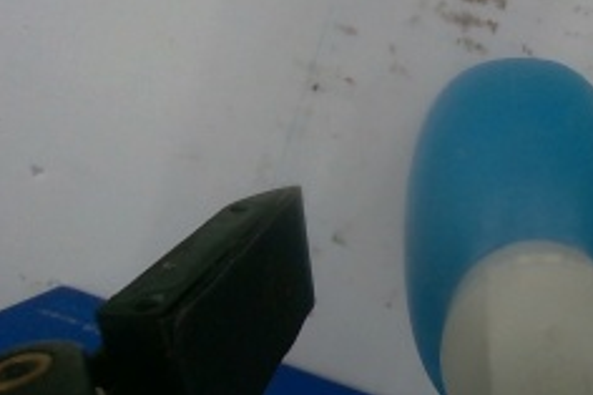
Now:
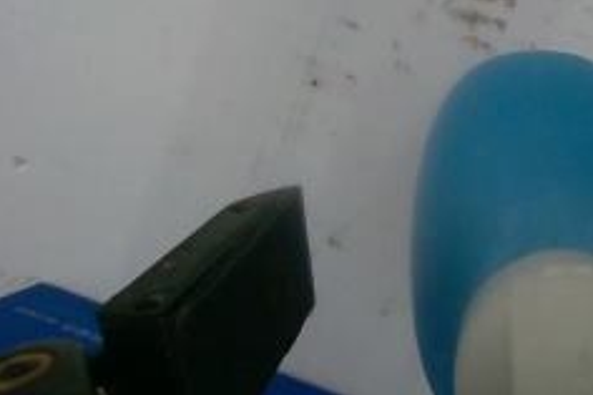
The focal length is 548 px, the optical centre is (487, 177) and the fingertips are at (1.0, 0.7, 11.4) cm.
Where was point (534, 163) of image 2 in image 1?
[515, 164]
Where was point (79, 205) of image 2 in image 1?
[94, 210]
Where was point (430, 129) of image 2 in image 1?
[421, 130]
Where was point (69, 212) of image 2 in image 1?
[85, 217]
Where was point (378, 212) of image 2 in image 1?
[379, 210]
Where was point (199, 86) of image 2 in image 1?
[205, 93]
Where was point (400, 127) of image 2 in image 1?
[399, 127]
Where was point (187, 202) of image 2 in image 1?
[196, 205]
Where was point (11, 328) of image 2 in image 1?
[36, 329]
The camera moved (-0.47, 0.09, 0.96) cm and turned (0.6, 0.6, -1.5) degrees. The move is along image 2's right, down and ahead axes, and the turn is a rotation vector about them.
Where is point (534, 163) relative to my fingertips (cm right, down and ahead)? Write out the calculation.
In image 1: (515, 164)
Lens distortion: small
With the camera's turn undone = (515, 164) rotated by (-0.6, -0.6, 1.5) degrees = (510, 170)
Shift in x = 510 - 534 = -24 px
Pixels from centre = 510 - 487 = 23 px
Depth = (focal length * move right - pixels from centre * move ahead) / shift = (548 * (-0.47) - 23 * 0.96) / (-24) = (-257.56 - 22.08) / (-24) = -279.64 / (-24) = 11.7 cm
Right of the camera = (x - centre x) * depth / focal length = (534 - 487) * 11.7 / 548 = 1.0 cm
Down from the camera = (y - centre y) * depth / focal length = (163 - 177) * 11.7 / 548 = -0.3 cm
Offset = (right, down, depth) - fingertips = (1.0, -0.3, 11.7) - (1.0, 0.7, 11.4) = (0.0, -1.0, 0.3) cm
Between the fingers? maybe
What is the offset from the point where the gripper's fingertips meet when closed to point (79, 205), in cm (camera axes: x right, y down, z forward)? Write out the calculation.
In image 1: (94, 210)
Lens distortion: small
With the camera's turn undone = (94, 210) rotated by (-0.6, -0.6, 1.5) degrees = (84, 206)
Shift in x = 84 - 79 = 5 px, too small to triangulate
Depth by eye ~ 26.3 cm
Right of the camera ~ -19.9 cm
Down from the camera ~ 1.3 cm
Offset = (right, down, depth) - fingertips = (-19.9, 1.3, 26.3) - (1.0, 0.7, 11.4) = (-20.9, 0.6, 14.9) cm
Between the fingers? no
